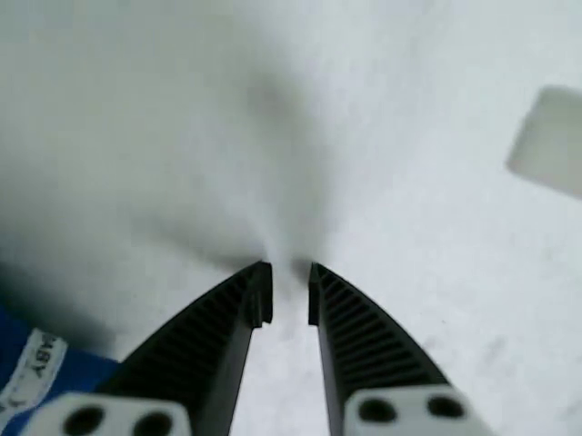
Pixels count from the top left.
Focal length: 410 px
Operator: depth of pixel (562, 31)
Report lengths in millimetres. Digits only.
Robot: 108
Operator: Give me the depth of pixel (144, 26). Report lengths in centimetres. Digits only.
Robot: 10.4
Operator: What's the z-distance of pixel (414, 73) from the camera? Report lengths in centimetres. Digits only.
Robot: 11.1
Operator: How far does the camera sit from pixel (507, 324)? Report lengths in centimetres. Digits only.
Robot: 14.1
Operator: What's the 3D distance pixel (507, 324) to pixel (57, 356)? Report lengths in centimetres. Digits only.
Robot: 14.3
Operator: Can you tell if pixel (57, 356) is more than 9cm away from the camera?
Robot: Yep.
